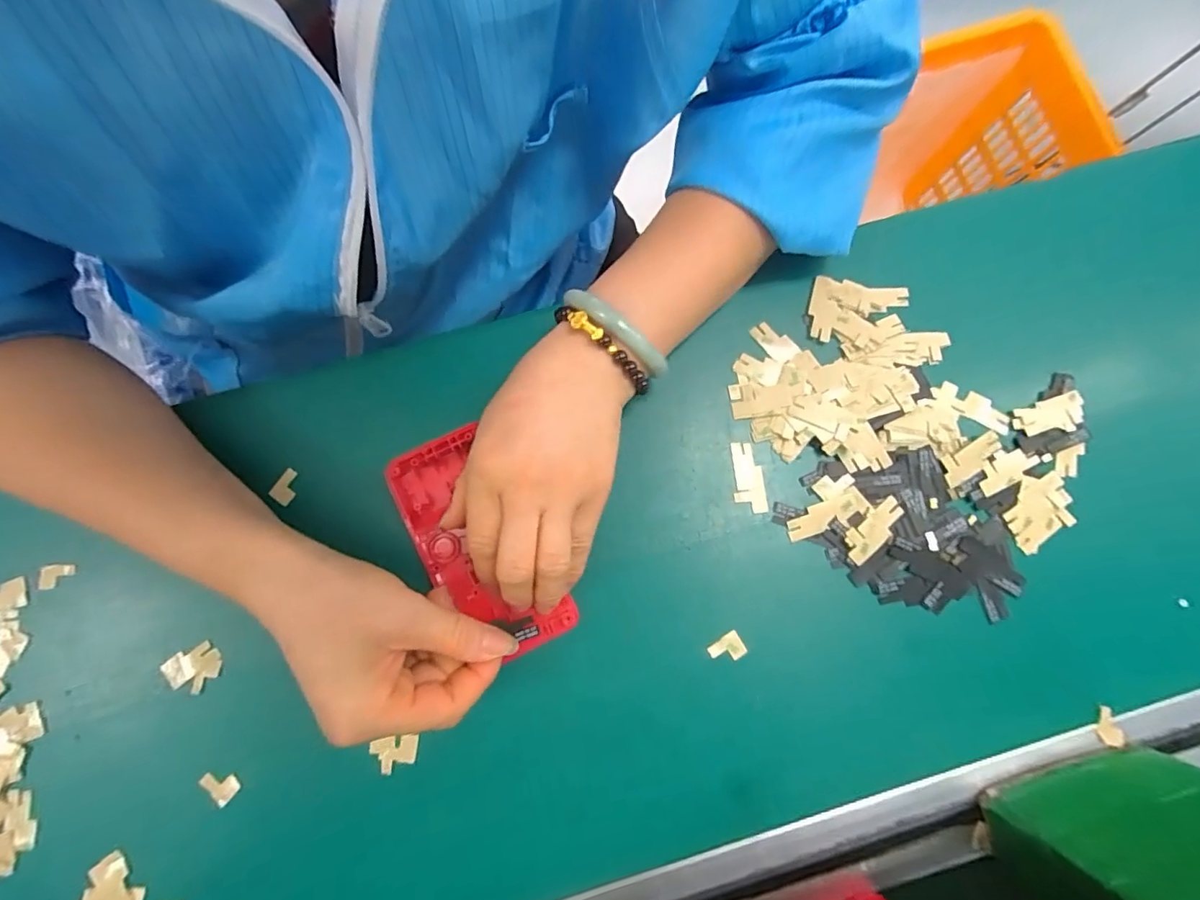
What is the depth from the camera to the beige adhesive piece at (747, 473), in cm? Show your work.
Opposite edges: (740, 442), (753, 513)
Physical span across the view ~ 4.1 cm
Apparent span = sqrt((753 - 740)**2 + (513 - 442)**2) = 72 px
Focal length ~ 520 px
Depth = focal length * physical span / apparent span = 520 * 4.1 / 72 = 29.6 cm
